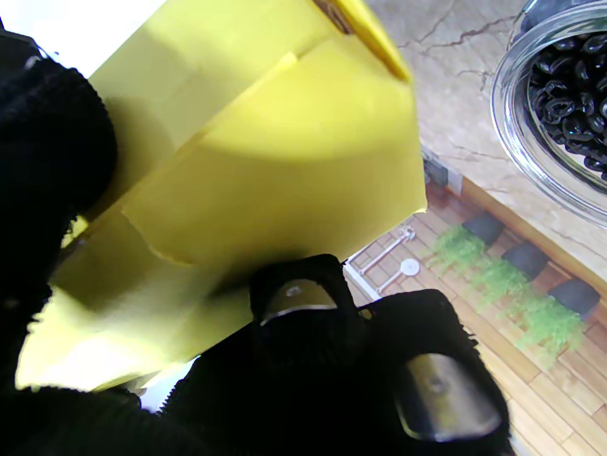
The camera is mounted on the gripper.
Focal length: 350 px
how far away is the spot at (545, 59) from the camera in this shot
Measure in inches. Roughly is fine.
~6in
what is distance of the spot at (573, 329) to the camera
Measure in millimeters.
~515mm
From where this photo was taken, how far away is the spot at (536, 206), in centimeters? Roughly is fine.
~43cm
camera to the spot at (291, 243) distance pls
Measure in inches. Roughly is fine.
~3in
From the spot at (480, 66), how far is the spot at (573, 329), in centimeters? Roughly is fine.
~41cm
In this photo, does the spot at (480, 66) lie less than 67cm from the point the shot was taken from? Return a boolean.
True
